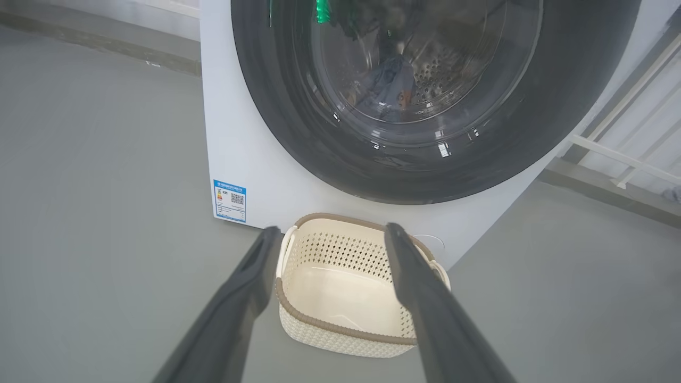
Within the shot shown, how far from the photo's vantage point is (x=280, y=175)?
48.8 cm

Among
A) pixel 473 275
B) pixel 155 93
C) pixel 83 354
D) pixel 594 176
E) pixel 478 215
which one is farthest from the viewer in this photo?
pixel 594 176

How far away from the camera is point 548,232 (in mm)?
916

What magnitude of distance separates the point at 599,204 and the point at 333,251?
144.1 centimetres

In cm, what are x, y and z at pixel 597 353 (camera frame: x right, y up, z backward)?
(61.1, -39.8, -57.8)

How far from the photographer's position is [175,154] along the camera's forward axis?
72.1 centimetres

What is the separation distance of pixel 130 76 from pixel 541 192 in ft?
5.623

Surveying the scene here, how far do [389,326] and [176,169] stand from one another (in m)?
0.645

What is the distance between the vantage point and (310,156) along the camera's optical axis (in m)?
0.415

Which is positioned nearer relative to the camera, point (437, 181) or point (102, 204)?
point (437, 181)

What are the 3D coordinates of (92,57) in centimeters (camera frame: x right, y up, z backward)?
(-90.2, 46.9, -89.8)

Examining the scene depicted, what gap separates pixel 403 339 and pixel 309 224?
24.9cm

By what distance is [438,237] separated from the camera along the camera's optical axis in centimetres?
55.8

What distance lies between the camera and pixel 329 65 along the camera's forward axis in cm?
38.4

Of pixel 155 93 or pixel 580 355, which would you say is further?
pixel 155 93

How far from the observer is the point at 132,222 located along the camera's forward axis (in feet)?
1.756

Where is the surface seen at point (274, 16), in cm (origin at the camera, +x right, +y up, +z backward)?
(-8.0, 20.6, -30.9)

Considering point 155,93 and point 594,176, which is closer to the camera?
point 155,93

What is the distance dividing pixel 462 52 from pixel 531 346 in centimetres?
62.8

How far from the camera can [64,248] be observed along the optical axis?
1.500ft

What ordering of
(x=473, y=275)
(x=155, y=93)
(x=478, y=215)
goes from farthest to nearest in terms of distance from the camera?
(x=155, y=93), (x=473, y=275), (x=478, y=215)

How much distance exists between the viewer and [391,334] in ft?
1.622

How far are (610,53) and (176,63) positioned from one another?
120.6cm
